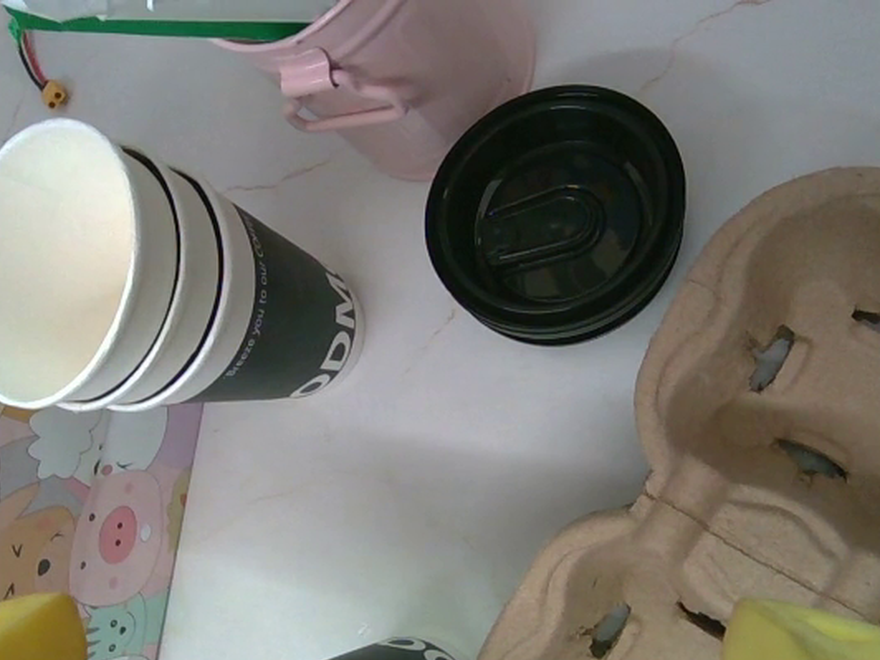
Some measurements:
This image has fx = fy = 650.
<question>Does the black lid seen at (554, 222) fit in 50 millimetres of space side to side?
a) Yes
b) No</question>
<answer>b</answer>
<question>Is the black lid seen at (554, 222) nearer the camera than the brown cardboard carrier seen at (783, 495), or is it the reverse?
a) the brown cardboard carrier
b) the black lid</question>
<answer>a</answer>
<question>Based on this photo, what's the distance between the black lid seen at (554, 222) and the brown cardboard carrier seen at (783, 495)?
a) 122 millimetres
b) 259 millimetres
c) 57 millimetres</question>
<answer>a</answer>
